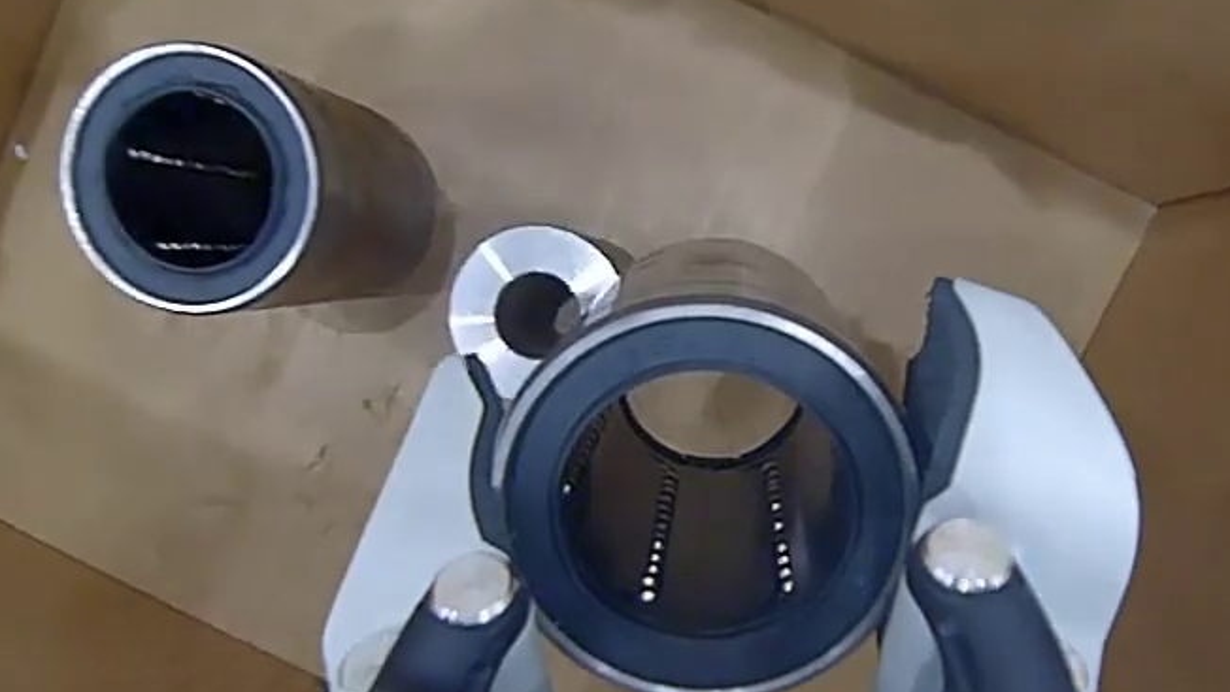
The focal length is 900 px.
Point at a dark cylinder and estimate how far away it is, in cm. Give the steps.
Position in the image: (212, 180)
Edges: (68, 126), (415, 271)
Size in pixels = √((415 − 68)² + (271 − 126)²) = 376 px
True size ≈ 7.8 cm
Depth = focal length × true size / size in pixels = 900 × 7.8 / 376 = 18.7 cm
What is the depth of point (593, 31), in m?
0.233
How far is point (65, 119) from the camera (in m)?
0.238
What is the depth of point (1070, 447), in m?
0.094
